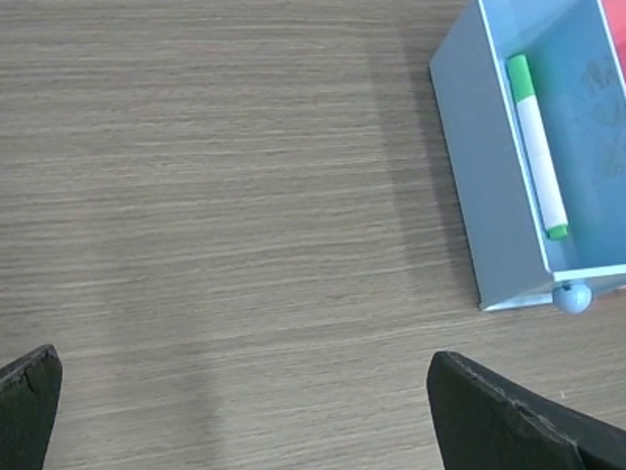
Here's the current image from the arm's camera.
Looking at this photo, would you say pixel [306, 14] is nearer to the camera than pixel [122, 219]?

No

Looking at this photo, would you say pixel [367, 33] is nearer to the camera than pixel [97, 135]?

No

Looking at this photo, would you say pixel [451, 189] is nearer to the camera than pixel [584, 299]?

No

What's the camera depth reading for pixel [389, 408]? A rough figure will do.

About 0.33 m

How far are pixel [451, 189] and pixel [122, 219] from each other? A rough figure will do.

About 0.20 m

